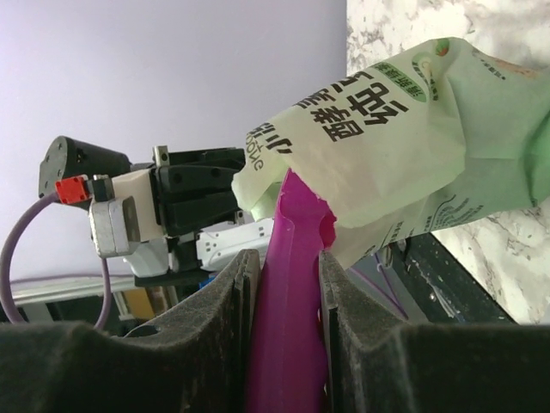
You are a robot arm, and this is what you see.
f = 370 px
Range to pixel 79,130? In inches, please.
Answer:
Pixel 79,130 sits about 31.2 in away.
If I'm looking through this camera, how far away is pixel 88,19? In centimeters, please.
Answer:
70.7 cm, roughly.
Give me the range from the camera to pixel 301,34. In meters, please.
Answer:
Looks like 0.754 m.
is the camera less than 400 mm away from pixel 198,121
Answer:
no
